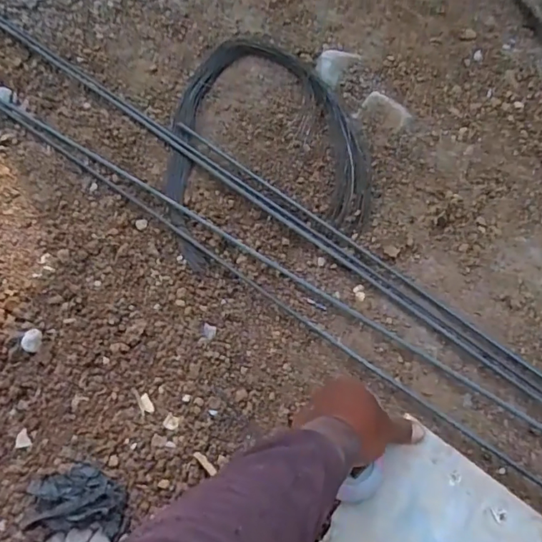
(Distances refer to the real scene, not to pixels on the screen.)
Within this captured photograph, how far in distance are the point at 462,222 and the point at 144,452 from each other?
1.652 feet

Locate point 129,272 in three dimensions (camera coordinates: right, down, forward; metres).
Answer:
(-0.188, 0.001, 0.671)

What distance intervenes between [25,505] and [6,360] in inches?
6.78

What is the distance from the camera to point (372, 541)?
46.1 cm

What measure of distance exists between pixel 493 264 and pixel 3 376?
0.64 metres

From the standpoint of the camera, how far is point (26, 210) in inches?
27.80

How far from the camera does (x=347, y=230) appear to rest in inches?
27.34

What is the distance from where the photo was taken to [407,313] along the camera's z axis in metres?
0.64

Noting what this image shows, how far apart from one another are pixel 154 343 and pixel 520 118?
633 mm

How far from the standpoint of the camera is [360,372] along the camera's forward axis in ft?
2.00

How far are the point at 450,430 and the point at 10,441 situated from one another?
510mm

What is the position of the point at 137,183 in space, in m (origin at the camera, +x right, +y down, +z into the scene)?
(-0.192, -0.126, 0.725)

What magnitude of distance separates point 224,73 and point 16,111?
0.33 metres

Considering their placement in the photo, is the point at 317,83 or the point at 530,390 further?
the point at 317,83

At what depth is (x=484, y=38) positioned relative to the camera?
33.08 inches

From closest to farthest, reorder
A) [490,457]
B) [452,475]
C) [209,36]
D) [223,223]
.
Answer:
1. [452,475]
2. [490,457]
3. [223,223]
4. [209,36]

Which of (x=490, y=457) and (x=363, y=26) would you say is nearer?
(x=490, y=457)

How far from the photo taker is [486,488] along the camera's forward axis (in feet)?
1.59

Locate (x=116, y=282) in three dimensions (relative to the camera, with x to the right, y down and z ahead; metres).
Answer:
(-0.205, 0.015, 0.668)

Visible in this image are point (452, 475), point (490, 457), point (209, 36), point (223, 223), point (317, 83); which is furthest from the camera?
point (209, 36)

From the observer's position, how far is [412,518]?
472 millimetres

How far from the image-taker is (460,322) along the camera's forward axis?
64.0cm

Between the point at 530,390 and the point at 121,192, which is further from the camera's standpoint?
the point at 121,192
